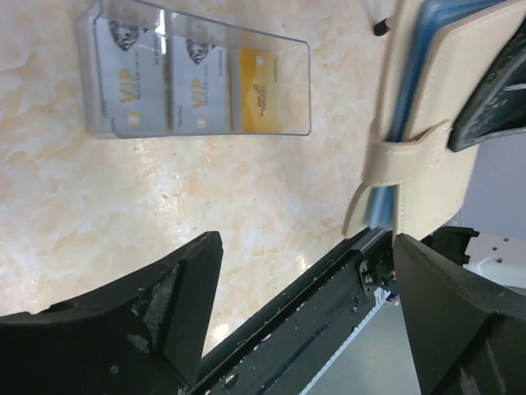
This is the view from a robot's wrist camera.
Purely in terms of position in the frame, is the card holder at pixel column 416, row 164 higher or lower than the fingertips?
Higher
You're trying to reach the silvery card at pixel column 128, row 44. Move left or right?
Left
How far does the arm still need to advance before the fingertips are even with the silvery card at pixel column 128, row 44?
Approximately 19.4 cm
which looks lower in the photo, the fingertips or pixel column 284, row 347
Pixel column 284, row 347
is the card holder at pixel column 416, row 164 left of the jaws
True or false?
False
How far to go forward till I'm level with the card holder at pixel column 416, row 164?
Approximately 2.2 cm
